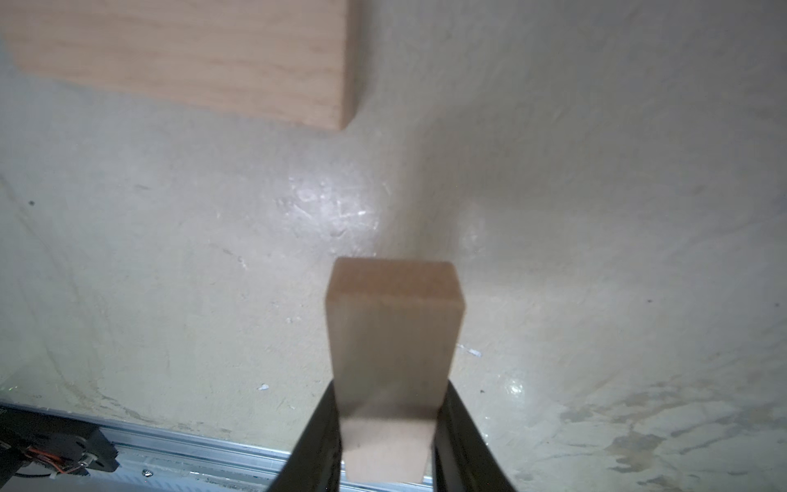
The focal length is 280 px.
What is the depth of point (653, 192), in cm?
8.7
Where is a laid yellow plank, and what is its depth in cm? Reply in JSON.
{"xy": [250, 57], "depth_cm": 6.7}
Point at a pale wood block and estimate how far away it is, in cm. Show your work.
Pixel: (397, 393)
Endpoints: (333, 369), (448, 372)
Size in pixels = sqrt((448 - 333)**2 + (372 - 369)**2) = 115 px
Real size ~ 2.8 cm
Depth = focal length * real size / size in pixels = 280 * 2.8 / 115 = 6.8 cm
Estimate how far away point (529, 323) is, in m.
0.12
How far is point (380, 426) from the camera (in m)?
0.08
